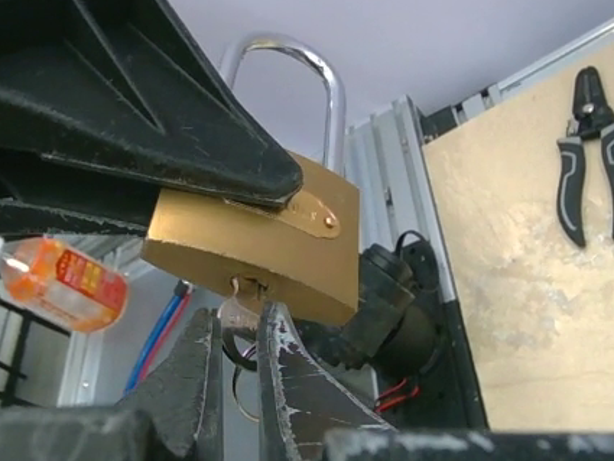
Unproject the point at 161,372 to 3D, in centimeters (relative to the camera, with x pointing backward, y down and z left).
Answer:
(-9.7, 2.2, 2.3)

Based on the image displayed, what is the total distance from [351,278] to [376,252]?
302 millimetres

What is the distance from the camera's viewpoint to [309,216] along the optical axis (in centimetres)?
16.4

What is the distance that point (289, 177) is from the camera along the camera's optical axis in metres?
0.160

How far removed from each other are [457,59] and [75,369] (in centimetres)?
64.4

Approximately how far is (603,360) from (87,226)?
39.7cm

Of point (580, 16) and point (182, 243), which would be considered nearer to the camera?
point (182, 243)

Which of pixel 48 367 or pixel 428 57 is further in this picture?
pixel 48 367

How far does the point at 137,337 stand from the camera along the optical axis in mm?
804

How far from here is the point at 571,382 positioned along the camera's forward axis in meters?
0.457

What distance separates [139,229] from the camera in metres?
0.165

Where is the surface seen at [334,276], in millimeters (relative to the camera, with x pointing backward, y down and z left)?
(-158, 11, -6)

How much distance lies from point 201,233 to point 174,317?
645 millimetres

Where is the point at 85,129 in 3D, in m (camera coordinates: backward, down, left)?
(-0.140, -0.023, 0.051)

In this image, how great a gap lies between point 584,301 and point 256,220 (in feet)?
1.284

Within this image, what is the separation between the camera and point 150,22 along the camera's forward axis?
0.173m

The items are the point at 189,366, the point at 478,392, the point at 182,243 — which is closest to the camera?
the point at 189,366

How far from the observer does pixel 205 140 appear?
156mm

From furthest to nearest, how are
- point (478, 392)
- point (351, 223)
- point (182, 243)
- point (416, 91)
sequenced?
point (416, 91) → point (478, 392) → point (351, 223) → point (182, 243)

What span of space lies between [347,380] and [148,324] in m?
0.345

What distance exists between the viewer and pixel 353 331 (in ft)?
1.466

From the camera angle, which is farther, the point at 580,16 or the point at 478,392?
the point at 580,16

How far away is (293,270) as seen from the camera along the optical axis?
0.503 ft
